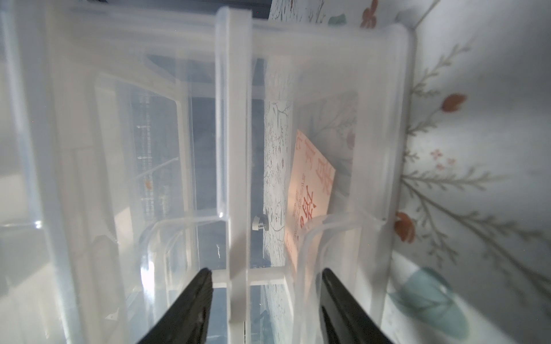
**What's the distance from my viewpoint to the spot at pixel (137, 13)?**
Approx. 7.3 cm.

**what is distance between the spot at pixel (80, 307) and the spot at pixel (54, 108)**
Approx. 7.8 cm.

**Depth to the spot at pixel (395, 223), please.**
Approx. 8.2 cm.

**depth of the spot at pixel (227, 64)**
Approx. 7.2 cm.

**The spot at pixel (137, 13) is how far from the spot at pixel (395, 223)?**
Approx. 12.9 cm.

